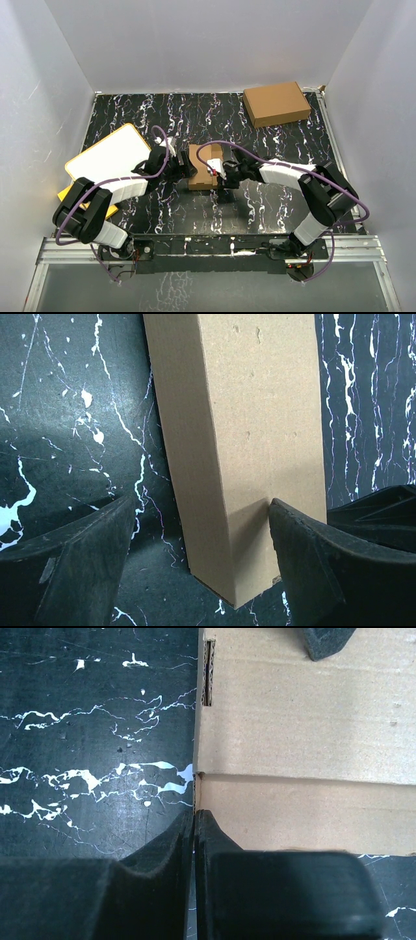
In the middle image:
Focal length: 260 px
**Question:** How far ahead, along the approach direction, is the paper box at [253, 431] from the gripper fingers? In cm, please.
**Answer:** 2.4 cm

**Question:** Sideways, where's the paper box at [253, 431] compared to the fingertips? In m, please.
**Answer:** 0.029 m right

